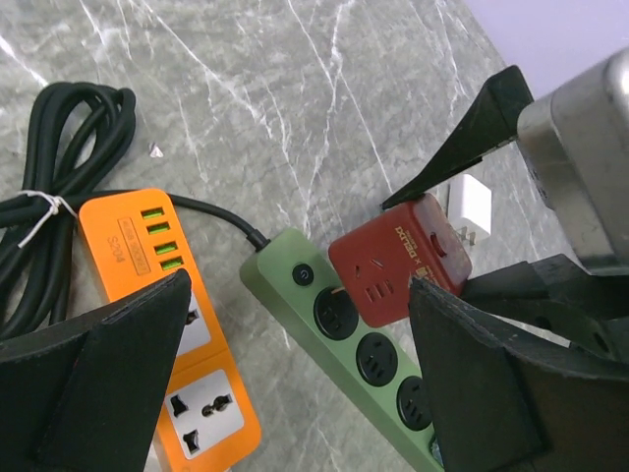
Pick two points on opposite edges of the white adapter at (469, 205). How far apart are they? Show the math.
Real size ≈ 7.2 cm
Opposite edges: (469, 175), (469, 242)
Apparent size = 242 - 175 = 67 px
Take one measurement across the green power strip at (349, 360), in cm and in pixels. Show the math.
Real size ≈ 5.2 cm
Opposite edges: (330, 378), (383, 329)
Apparent size = √((383 - 330)² + (378 - 329)²) = 72 px
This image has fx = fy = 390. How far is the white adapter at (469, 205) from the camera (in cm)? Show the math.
Distance = focal length × real size / apparent size = 390 × 7.2 / 67 = 41.9 cm
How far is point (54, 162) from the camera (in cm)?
20.8
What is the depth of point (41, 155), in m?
0.202
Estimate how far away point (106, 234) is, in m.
0.202
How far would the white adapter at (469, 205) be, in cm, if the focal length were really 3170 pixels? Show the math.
Distance = focal length × real size / apparent size = 3170 × 7.2 / 67 = 340.7 cm
